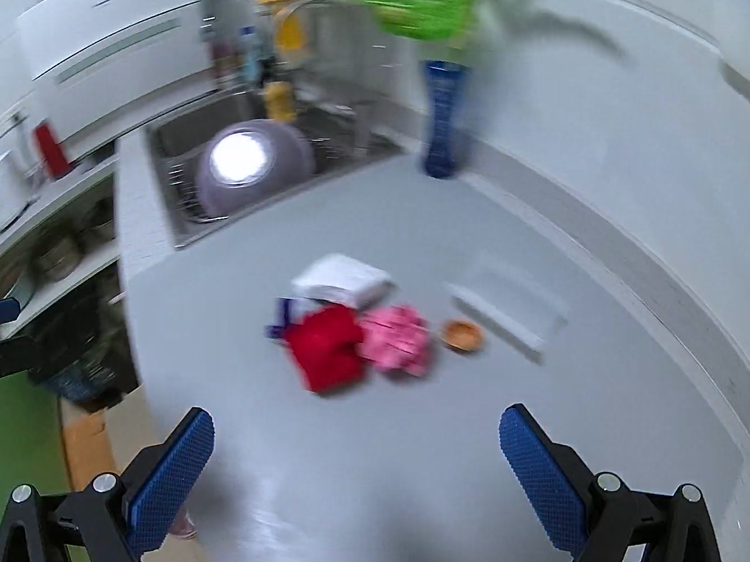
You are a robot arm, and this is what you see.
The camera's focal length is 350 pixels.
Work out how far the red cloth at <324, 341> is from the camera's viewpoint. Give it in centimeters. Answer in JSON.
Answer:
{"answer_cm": 26.7}
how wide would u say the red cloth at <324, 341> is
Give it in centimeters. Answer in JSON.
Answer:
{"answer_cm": 5.8}
